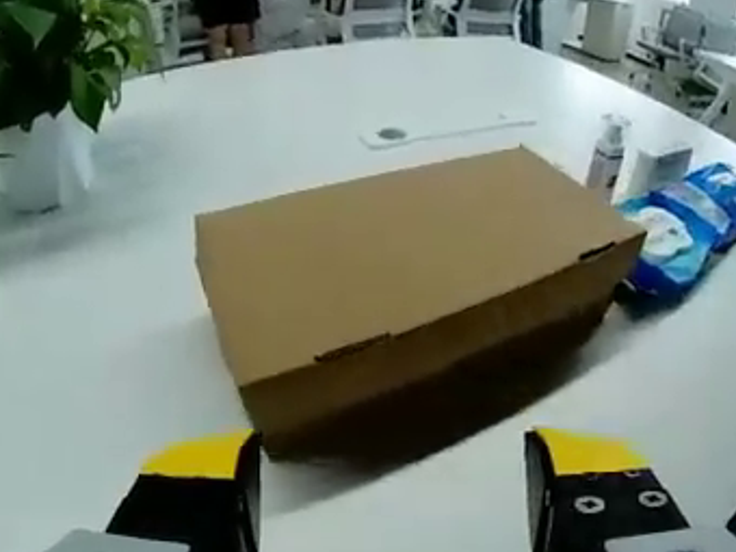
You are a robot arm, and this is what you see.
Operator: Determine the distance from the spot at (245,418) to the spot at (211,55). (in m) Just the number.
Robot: 2.813
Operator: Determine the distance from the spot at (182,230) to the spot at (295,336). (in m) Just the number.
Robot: 0.284
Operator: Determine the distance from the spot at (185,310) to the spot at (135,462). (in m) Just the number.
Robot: 0.144
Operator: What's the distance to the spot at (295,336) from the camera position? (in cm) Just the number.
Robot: 23.4
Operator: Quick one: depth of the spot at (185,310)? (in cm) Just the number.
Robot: 37.0
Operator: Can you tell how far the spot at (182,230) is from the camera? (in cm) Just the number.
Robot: 45.7
